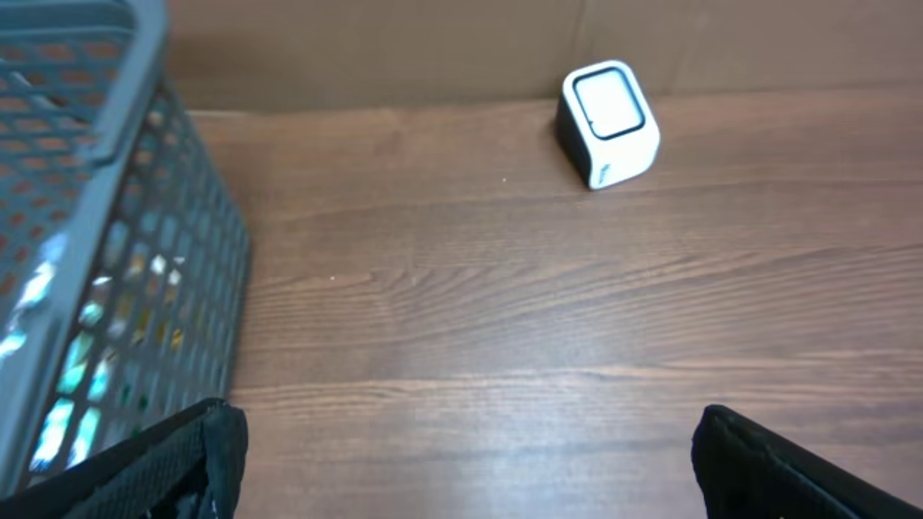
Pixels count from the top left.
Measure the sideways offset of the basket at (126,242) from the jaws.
Left: 8.0 in
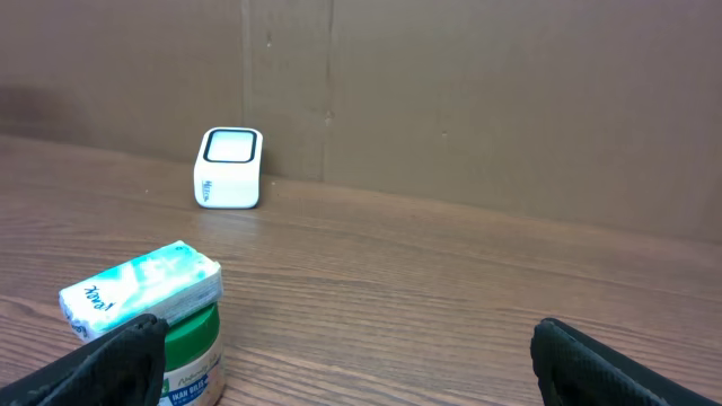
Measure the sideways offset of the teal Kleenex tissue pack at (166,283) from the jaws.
Left: 4.5 in
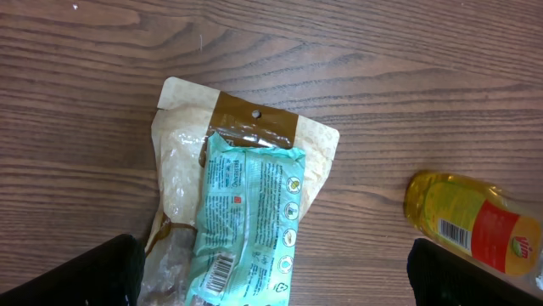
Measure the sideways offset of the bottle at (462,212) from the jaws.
Right: 5.9 in
